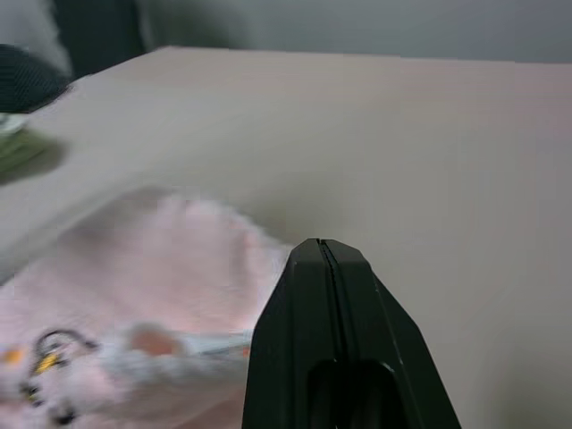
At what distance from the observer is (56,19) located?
0.872m

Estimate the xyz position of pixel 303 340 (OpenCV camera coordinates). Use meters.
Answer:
(0.004, 0.021, 0.059)

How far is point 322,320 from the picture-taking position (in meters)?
0.062

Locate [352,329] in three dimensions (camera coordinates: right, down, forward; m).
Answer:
(0.013, 0.020, 0.062)

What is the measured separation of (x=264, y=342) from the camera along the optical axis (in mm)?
63

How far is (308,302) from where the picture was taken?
0.214 feet

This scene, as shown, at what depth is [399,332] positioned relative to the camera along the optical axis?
63mm

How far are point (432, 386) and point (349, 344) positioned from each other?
0.57 inches

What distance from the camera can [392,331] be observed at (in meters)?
0.063

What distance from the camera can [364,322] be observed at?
63 millimetres

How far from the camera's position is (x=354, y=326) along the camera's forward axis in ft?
0.203

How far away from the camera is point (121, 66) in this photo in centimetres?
79.3

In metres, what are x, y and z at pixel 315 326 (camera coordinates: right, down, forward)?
(0.006, 0.020, 0.061)
